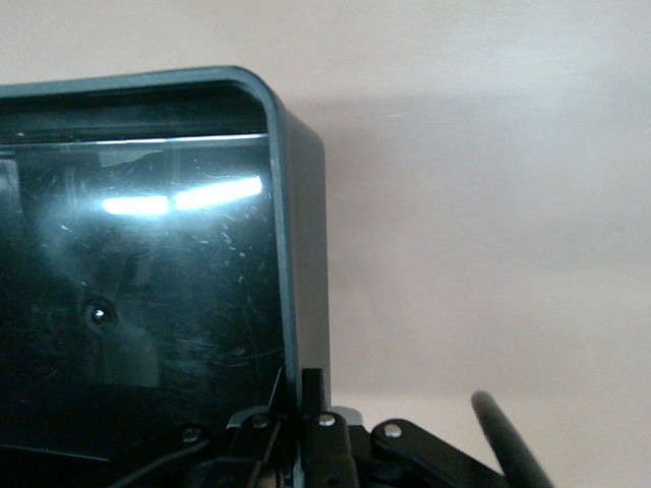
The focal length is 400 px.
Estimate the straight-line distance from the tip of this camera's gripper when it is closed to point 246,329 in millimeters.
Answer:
72

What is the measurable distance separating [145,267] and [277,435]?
0.493 ft

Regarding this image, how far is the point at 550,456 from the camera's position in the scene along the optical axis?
1.257 ft

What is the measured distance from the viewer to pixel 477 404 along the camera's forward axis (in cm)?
35.1

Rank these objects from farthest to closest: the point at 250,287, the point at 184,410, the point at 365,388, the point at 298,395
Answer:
the point at 365,388, the point at 184,410, the point at 250,287, the point at 298,395

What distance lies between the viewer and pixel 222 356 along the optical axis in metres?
0.231

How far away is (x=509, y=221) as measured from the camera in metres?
0.319

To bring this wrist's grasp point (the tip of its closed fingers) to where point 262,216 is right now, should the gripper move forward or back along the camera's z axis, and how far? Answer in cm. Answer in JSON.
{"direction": "forward", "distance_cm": 4.4}

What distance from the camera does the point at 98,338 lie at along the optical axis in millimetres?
242

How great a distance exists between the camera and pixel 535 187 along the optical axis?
12.13 inches

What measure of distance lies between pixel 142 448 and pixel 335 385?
0.298 meters

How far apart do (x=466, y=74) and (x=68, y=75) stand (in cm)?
31.8

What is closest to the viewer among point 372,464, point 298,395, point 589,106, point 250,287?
point 372,464

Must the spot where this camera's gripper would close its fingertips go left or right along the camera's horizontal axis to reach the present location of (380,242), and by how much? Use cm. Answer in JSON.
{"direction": "right", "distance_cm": 5.6}

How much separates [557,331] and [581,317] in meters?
0.022

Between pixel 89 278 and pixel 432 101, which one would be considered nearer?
pixel 89 278

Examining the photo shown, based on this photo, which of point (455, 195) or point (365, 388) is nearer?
point (455, 195)

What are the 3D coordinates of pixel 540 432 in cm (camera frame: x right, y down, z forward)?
(20.5, 18.1, 37.6)

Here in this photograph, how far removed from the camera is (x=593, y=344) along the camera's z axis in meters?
0.343

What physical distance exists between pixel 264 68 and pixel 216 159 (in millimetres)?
138

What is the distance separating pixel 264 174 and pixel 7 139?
144mm

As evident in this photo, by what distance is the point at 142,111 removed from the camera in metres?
0.150

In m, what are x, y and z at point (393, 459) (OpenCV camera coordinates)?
(0.017, 0.056, 0.102)

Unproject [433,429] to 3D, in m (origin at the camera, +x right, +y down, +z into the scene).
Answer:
(0.104, 0.181, 0.386)

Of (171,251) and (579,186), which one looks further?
(579,186)

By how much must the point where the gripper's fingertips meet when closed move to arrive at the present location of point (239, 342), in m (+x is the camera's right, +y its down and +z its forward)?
(-0.040, -0.004, 0.064)

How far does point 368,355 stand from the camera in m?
0.371
